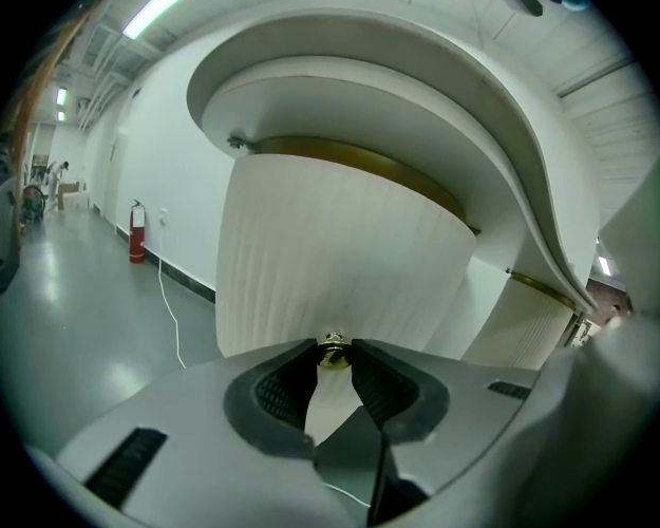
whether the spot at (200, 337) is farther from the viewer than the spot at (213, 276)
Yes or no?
no
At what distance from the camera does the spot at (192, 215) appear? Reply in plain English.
From the lens, the spot at (192, 215) is about 746mm away.
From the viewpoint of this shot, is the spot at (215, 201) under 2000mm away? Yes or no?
yes
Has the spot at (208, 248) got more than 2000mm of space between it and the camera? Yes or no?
no
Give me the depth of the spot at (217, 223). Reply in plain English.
The spot at (217, 223) sits 734mm from the camera.
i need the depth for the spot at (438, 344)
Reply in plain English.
The spot at (438, 344) appears at a camera distance of 712mm.
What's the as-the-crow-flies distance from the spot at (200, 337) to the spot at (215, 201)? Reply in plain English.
distance from the spot at (200, 337) to the spot at (215, 201) is roughly 698mm
